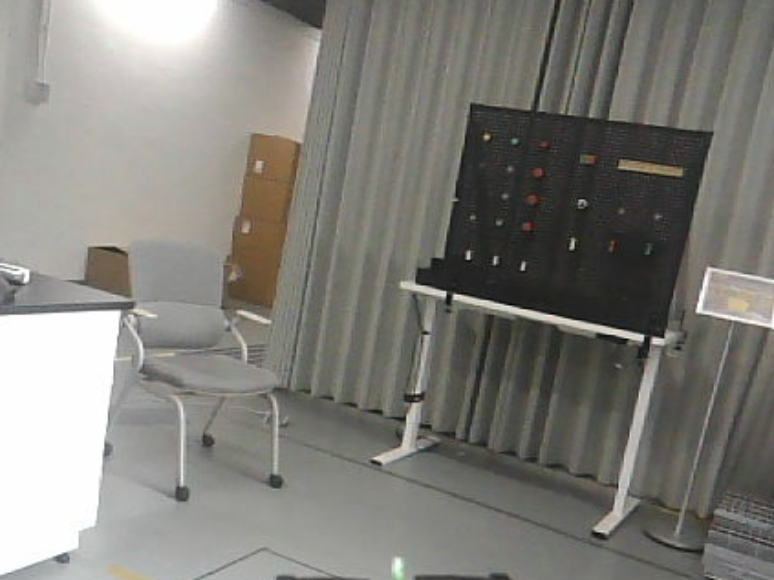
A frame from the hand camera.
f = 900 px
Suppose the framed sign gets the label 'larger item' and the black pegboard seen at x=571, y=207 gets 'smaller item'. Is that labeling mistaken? yes
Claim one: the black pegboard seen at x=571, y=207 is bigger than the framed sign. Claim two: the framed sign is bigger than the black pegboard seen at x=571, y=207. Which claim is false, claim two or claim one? claim two
